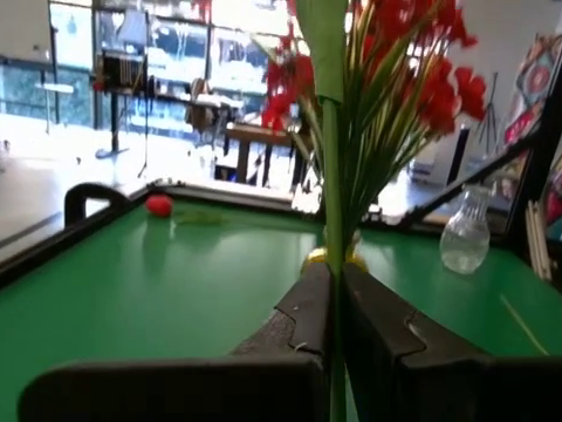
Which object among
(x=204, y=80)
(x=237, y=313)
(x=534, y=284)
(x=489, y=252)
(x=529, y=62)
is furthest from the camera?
(x=204, y=80)

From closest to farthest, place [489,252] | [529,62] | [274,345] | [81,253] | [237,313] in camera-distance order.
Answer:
[274,345] < [237,313] < [81,253] < [489,252] < [529,62]

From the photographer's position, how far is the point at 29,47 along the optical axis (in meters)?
4.637

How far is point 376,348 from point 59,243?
530 millimetres

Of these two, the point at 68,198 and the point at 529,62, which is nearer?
the point at 68,198

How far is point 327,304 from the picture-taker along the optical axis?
0.077m

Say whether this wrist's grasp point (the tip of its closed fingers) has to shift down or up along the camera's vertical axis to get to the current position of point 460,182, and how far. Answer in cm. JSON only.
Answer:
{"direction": "up", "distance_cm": 7.5}

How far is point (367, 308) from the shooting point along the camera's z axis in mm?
74

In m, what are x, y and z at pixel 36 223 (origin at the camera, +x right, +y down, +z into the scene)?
(-1.567, 0.080, 2.502)

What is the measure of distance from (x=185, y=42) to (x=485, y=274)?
178.56 inches

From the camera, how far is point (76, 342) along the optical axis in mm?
350

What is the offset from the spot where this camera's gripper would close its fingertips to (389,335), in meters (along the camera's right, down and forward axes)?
(0.003, 0.001, -0.045)

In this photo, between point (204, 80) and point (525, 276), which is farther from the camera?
point (204, 80)

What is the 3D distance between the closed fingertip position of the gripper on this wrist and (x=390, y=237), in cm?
64.2

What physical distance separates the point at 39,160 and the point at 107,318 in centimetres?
422.1

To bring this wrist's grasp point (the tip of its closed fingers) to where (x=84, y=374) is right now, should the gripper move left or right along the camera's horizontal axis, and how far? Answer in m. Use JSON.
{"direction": "left", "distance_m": 0.034}

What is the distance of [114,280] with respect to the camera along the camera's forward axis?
1.504 feet

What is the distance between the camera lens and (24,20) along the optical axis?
4554mm

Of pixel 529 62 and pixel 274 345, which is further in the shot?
pixel 529 62

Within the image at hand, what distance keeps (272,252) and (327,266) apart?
0.494m

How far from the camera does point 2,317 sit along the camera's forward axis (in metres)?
0.372

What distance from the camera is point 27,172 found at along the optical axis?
3.474m

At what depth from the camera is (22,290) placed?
0.416 m

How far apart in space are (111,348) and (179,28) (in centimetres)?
467.6

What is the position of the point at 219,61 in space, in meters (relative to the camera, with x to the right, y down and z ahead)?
(-0.711, -1.745, 4.481)

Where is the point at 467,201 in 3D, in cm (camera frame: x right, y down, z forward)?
(30.1, -1.6, 59.3)

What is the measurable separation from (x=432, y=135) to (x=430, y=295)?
28.0 cm
